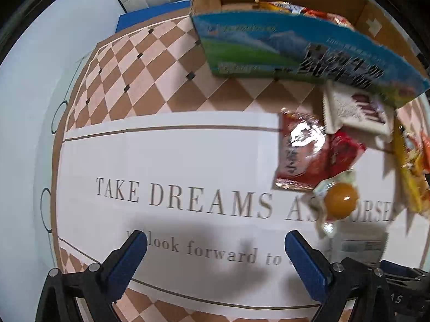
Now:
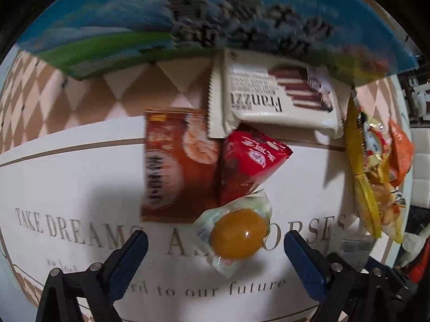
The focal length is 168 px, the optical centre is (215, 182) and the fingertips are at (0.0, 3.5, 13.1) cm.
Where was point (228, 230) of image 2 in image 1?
[336, 193]
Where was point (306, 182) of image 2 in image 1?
[373, 173]
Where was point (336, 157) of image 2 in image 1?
[388, 158]
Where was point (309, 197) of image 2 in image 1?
[375, 184]
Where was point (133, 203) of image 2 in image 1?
[267, 174]
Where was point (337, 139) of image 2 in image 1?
[388, 144]
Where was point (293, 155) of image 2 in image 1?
[366, 151]
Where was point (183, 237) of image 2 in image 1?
[301, 204]
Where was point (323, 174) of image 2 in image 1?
[382, 169]
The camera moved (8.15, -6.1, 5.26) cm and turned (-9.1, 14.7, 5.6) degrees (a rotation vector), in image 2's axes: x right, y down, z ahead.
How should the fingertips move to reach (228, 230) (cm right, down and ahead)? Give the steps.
Same point in image 1: (336, 193)
Lens distortion: significant, but it mostly cancels in the depth
With the camera's turn undone = (336, 193) rotated by (9.1, -14.7, -5.6) degrees = (279, 158)
Shift in y = 158 - 230 = -72 px
Pixels from centre = 158 - 182 = -24 px
Depth = (focal length * move down - pixels from centre * move ahead) / shift = (168 * (-6.1) - (-24) * 5.26) / (-72) = (-1024.8 - (-126.24)) / (-72) = -898.56 / (-72) = 12.5 cm
Right of the camera ~ 1.0 cm
Down from the camera ~ 3.7 cm
Offset = (right, down, depth) - fingertips = (1.0, 3.7, 12.5) - (0.0, 3.5, 13.1) = (1.0, 0.2, -0.6) cm
Between the fingers? yes
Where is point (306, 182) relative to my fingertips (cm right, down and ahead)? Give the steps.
Same point in image 1: (373, 173)
Lens distortion: too large to triangulate
Estimated depth ~ 14.6 cm
Right of the camera ~ 8.8 cm
Down from the camera ~ 0.0 cm
Offset = (right, down, depth) - fingertips = (8.8, 0.0, 14.6) - (0.0, 3.5, 13.1) = (8.8, -3.5, 1.5) cm
Between the fingers? no
